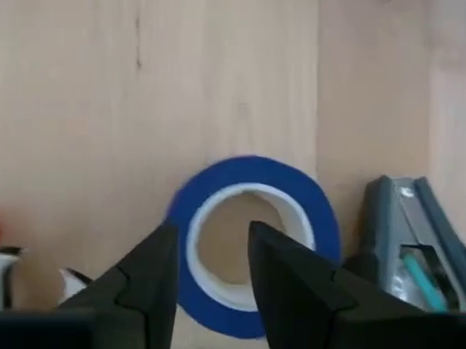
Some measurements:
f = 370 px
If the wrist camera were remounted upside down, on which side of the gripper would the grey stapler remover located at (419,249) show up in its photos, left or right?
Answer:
left
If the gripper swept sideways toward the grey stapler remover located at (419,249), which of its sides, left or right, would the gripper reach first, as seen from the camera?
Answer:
left
